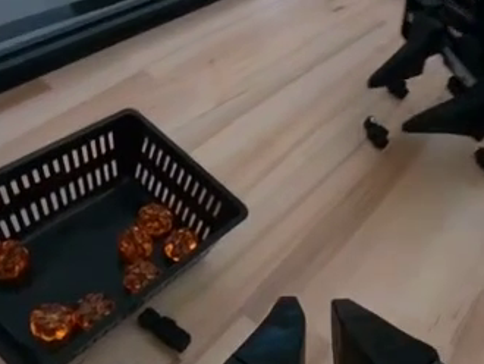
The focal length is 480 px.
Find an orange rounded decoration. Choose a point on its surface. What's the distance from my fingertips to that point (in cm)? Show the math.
Where the fingertips would meet: at (327, 325), depth ~ 11.0 cm
Orange rounded decoration: at (8, 254), depth ~ 28.3 cm
Forward = object depth - fingertip depth = 28.3 - 11.0 = 17.3 cm
Right of the fingertips ~ -17.5 cm
Down from the fingertips ~ -1.2 cm
Total distance = sqrt(forward**2 + right**2 + down**2) = sqrt(17.3**2 + (-17.5)**2 + (-1.2)**2) = 24.6 cm
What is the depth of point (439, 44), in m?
0.44
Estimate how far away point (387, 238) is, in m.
0.40
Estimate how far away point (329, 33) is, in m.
0.55
